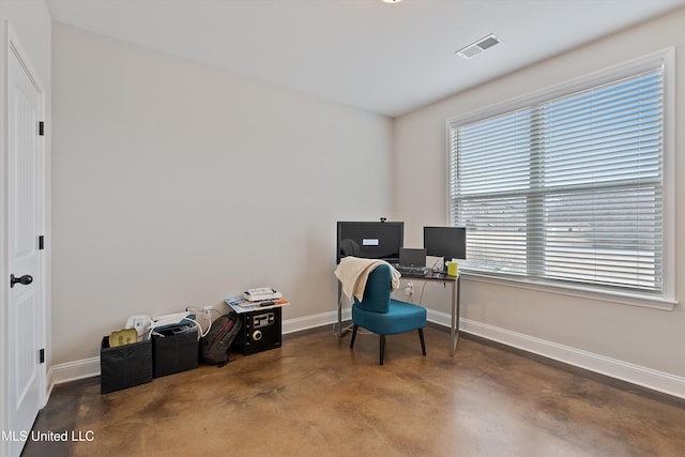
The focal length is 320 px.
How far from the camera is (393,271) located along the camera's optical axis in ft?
9.73

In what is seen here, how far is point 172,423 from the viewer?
6.68 ft

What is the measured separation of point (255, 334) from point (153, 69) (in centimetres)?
261

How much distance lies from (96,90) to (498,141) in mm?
3822

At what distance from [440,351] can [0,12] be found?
3.78 m

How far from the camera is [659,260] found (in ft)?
8.08

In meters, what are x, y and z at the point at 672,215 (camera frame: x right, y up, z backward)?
(2.43, 0.09, -2.38)

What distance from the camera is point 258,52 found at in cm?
296

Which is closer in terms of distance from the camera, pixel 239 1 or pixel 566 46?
pixel 239 1

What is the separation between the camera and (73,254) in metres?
2.56

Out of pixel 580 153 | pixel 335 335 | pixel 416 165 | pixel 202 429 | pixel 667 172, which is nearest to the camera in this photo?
pixel 202 429

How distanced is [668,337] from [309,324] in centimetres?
320

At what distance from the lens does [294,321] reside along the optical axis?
3.76m

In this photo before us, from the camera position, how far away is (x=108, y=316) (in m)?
2.70

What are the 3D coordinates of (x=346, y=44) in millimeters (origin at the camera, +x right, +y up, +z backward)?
(32, 1595, -2805)

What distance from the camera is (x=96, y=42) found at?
2.65m

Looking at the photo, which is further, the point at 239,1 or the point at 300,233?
the point at 300,233

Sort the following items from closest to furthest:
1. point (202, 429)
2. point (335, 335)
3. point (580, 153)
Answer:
point (202, 429) → point (580, 153) → point (335, 335)

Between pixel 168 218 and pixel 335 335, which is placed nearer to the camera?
pixel 168 218

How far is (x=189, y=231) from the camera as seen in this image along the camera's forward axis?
309 centimetres

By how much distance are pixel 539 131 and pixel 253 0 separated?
2.79 metres

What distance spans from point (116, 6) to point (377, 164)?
10.3 ft

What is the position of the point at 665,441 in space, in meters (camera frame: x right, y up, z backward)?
(1.86, -1.23, -1.87)
